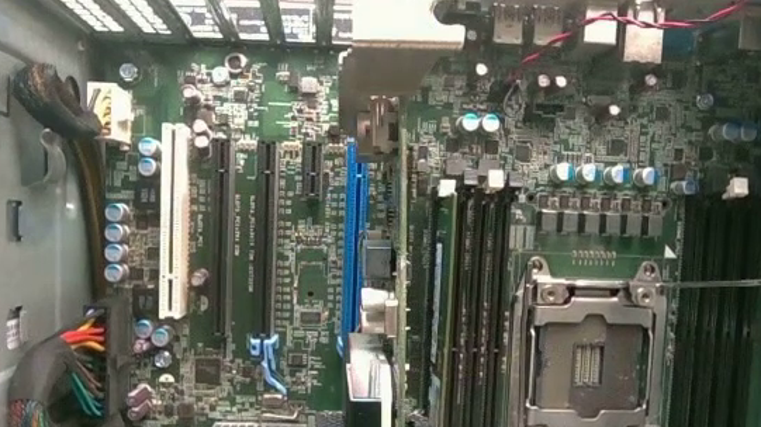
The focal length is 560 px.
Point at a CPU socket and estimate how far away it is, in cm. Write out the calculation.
Position in the image: (587, 350)
Edge pixels: (509, 360), (661, 366)
Size in pixels = sqrt((661 - 509)^2 + (366 - 360)^2) = 152 px
Actual size ≈ 7.6 cm
Distance = focal length * actual size / size in pixels = 560 * 7.6 / 152 = 28.0 cm
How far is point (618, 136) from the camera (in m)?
0.262
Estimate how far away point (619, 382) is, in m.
0.268
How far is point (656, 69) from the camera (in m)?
0.260
